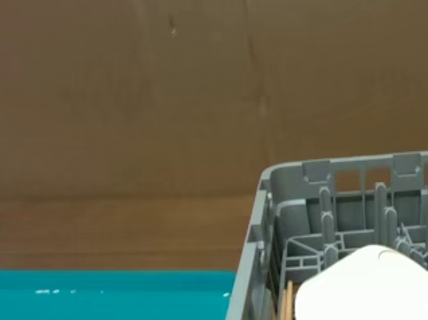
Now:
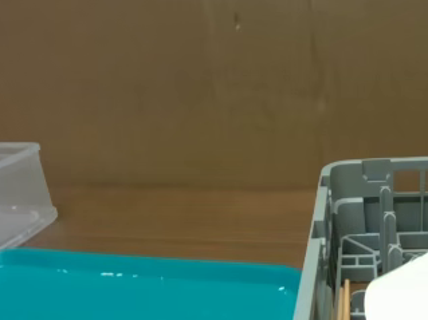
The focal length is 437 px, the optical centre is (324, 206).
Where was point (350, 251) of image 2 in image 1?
[295, 252]
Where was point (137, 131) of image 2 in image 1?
[73, 141]
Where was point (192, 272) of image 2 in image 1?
[134, 284]
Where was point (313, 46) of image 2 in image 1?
[251, 49]
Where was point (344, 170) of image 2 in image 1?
[284, 173]
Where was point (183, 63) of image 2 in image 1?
[118, 69]
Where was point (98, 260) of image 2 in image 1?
[32, 277]
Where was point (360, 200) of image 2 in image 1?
[302, 201]
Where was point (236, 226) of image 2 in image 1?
[181, 234]
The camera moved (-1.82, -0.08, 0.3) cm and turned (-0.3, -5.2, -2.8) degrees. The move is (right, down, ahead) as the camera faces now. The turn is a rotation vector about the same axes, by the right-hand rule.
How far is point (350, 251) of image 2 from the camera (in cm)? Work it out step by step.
Same point in image 1: (295, 252)
Lens distortion: small
Without the rotation = (295, 252) rotated by (0.3, 5.2, 2.8) degrees = (333, 249)
Disparity in x = 333 − 350 = -17 px
Pixels from centre = 333 − 324 = 9 px
Depth = (focal length × move right − pixels from centre × move ahead) ÷ disparity = (437 × (-1.82) − 9 × 0.3) ÷ (-17) = (-795.34 − 2.7) ÷ (-17) = -798.04 ÷ (-17) = 46.9 cm
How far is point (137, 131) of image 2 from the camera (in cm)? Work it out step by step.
Same point in image 1: (73, 141)
Lens distortion: small
Without the rotation = (73, 141) rotated by (0.3, 5.2, 2.8) degrees = (126, 131)
Disparity in x = 126 − 137 = -11 px
Pixels from centre = 126 − 324 = -198 px
Depth = (focal length × move right − pixels from centre × move ahead) ÷ disparity = (437 × (-1.82) − (-198) × 0.3) ÷ (-11) = (-795.34 − (-59.4)) ÷ (-11) = -735.94 ÷ (-11) = 66.9 cm
